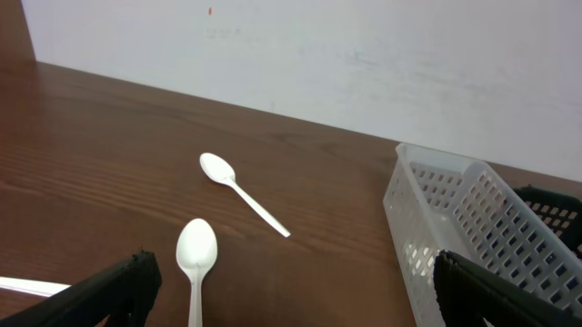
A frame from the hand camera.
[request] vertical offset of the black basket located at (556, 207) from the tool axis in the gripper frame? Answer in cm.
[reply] You'd move 13.5 centimeters down.
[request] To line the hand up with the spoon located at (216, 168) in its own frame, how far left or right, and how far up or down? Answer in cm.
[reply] The gripper should go 10.1 centimeters left and 10.4 centimeters down.
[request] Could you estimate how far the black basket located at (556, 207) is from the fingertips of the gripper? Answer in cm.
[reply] Distance is 42.2 centimeters.
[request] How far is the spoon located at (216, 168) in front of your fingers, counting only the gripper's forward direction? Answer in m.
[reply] Something like 0.276 meters.
